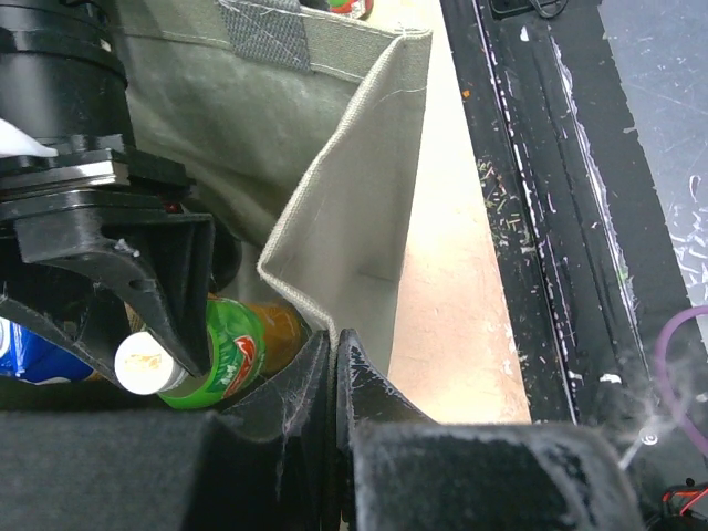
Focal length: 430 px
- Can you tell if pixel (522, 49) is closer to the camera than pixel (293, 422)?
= No.
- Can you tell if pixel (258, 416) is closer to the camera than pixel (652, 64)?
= Yes.
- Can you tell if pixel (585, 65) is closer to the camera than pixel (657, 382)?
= No.
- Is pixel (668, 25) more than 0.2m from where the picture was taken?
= Yes.
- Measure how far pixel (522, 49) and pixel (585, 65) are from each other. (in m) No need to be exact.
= 0.06
